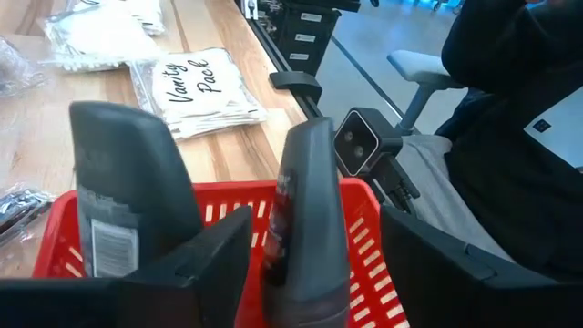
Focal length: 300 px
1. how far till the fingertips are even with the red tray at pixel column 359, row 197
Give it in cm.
about 5.9 centimetres
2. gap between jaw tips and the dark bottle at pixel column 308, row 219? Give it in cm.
about 1.5 centimetres
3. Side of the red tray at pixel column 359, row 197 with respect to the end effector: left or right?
right
